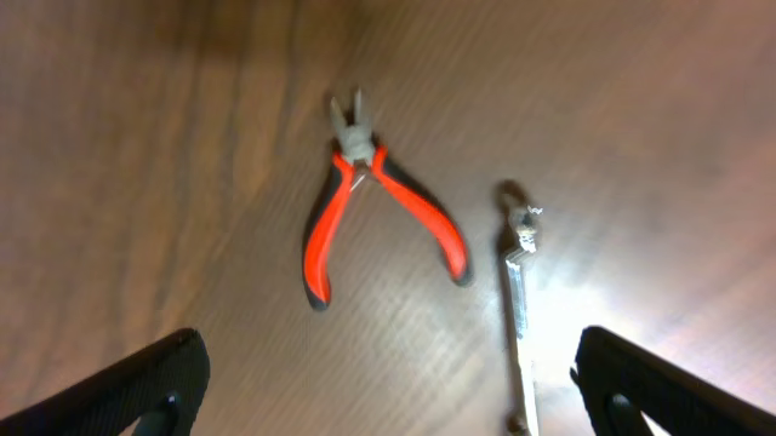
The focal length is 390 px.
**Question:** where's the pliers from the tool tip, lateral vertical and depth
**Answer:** left by 11 millimeters, up by 22 millimeters and forward by 106 millimeters

